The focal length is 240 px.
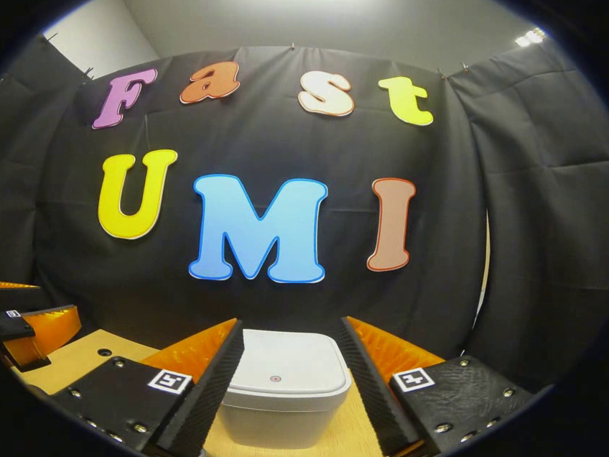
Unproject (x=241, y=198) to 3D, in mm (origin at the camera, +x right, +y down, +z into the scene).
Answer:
(-150, -81, 531)

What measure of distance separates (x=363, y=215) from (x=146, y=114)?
78.1 centimetres

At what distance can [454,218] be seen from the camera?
0.606m

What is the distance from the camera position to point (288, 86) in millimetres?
604

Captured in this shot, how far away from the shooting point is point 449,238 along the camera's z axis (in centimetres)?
60.7

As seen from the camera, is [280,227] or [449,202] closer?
[280,227]

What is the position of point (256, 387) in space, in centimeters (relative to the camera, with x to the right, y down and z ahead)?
(-5.6, 22.8, 21.8)

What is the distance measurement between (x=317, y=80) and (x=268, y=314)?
832mm

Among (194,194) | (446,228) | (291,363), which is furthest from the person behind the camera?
(446,228)

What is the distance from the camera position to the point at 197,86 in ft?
1.870

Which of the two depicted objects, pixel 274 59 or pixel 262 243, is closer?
pixel 262 243

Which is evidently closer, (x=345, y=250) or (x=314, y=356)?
(x=314, y=356)

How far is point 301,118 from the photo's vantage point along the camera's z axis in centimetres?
59.0

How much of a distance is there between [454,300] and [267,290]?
1.917ft

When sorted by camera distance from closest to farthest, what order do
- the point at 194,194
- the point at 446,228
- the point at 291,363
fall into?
1. the point at 291,363
2. the point at 194,194
3. the point at 446,228

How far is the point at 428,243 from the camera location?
24.48 inches

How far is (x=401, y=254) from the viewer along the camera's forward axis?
23.87 inches

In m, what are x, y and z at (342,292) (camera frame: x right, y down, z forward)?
(0.104, 0.192, 0.586)

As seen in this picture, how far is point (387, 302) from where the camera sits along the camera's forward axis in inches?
24.08

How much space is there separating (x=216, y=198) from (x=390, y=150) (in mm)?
509

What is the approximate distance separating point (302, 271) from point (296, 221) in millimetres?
138

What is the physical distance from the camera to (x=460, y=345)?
0.566m

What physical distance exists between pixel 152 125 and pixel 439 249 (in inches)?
39.14
